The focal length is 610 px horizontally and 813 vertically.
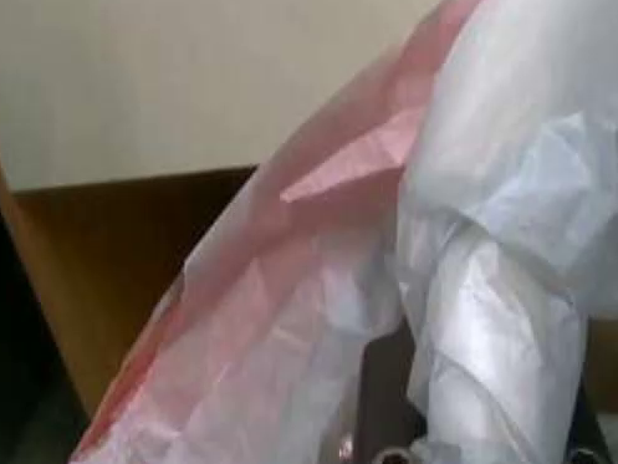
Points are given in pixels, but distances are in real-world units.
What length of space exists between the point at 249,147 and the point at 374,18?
93mm

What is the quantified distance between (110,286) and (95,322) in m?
0.03

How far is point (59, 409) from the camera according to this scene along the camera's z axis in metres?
0.68

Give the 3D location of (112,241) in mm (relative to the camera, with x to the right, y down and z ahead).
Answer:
(-150, 7, 504)

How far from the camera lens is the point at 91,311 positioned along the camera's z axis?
0.48 m

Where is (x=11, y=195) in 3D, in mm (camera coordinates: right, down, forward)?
(-184, -16, 416)

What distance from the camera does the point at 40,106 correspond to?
38.2 centimetres

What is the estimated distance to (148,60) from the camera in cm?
35.2

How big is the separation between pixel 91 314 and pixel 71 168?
0.371 ft

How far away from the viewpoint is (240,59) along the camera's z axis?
339mm

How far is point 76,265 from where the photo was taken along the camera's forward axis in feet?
1.53

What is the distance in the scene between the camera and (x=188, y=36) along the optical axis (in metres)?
0.34

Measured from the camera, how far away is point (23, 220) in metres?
0.42

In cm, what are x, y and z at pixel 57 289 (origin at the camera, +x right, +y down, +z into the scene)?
(-17.0, 3.1, 44.8)

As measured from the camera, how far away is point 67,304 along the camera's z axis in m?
0.46
